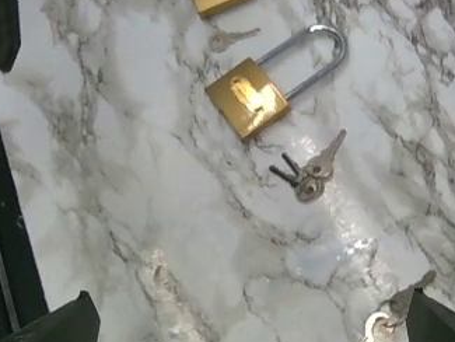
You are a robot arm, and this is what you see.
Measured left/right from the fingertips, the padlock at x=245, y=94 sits 13 millimeters left.
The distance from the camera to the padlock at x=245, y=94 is 426 millimeters.
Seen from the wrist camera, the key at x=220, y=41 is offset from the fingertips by 35 millimeters left.
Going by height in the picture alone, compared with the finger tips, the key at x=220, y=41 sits higher.
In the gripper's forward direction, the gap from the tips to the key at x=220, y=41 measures 345 millimeters.
